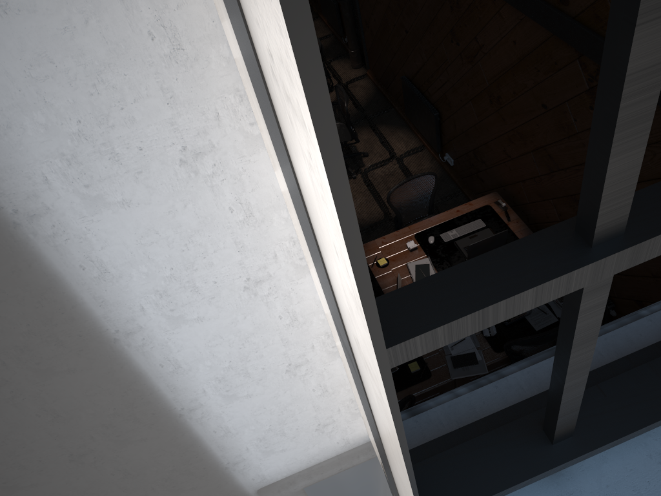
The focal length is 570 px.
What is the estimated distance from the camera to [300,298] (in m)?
1.32

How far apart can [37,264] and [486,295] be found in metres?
0.79

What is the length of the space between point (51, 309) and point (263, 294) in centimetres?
42

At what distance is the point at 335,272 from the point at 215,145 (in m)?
0.51

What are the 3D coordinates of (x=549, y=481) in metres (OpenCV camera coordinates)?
(0.65, 0.69, 1.69)

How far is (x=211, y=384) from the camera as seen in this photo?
1432 millimetres

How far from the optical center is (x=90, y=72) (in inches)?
32.9

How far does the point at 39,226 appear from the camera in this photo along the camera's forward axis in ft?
3.21

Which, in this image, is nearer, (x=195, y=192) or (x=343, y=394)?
(x=195, y=192)

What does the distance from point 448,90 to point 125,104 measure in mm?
5976

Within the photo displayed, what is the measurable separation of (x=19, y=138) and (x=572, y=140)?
4295 mm

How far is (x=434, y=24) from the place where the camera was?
6077 mm

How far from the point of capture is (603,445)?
4.91 feet

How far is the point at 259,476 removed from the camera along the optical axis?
72.4 inches

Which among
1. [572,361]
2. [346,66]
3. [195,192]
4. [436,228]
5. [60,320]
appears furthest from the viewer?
[346,66]

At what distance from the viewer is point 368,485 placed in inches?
85.7

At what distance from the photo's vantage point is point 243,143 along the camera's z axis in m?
1.00

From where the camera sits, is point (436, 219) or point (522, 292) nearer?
point (522, 292)

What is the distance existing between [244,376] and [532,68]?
13.1 ft

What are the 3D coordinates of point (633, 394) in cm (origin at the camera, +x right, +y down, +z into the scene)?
(83, 40, 157)

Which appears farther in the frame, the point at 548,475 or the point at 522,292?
the point at 548,475

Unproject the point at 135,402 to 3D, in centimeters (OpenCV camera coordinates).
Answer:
(-47, 37, 138)

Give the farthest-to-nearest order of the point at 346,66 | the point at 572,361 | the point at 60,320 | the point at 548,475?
the point at 346,66 > the point at 548,475 > the point at 572,361 > the point at 60,320
